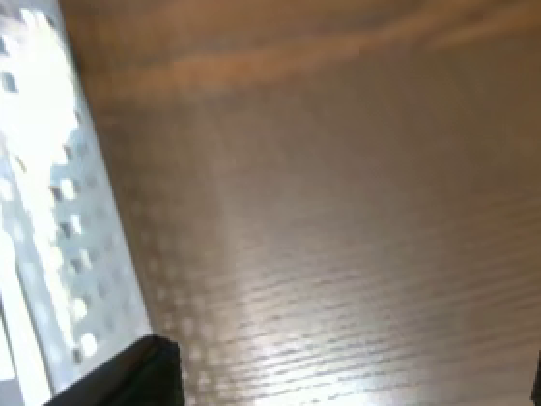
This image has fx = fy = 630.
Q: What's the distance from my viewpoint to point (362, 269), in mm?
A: about 282 millimetres
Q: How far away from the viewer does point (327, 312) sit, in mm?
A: about 288 millimetres
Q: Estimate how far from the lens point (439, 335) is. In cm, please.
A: about 28.2 centimetres
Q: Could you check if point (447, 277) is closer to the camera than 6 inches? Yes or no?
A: no
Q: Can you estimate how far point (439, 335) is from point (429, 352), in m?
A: about 0.009 metres
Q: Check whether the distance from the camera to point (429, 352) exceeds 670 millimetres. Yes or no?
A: no
